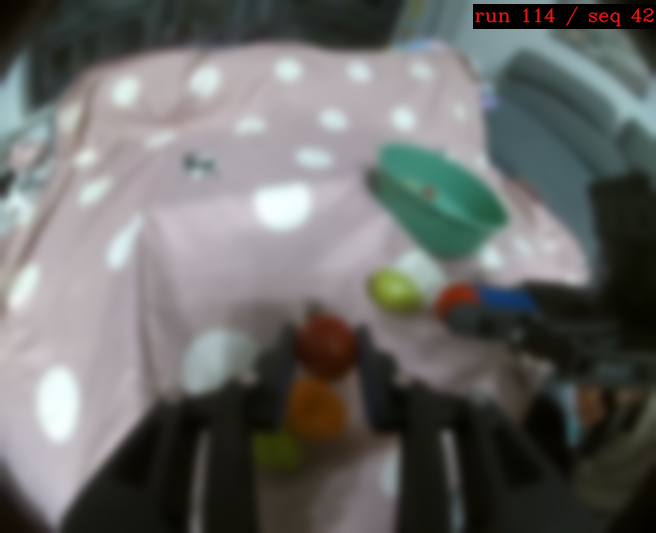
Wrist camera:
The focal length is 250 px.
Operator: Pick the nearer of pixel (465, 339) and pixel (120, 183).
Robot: Pixel (465, 339).
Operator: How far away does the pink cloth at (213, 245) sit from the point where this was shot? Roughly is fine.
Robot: 23 centimetres.
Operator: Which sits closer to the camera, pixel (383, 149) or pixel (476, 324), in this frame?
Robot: Pixel (476, 324).
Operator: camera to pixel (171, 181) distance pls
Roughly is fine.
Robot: 29 centimetres.
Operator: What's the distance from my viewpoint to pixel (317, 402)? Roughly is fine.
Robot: 14 centimetres.
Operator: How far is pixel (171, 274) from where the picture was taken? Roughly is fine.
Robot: 20 centimetres.
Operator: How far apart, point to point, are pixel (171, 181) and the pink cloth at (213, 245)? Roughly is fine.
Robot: 15 centimetres.
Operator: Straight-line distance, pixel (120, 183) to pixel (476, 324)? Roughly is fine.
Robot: 45 centimetres.
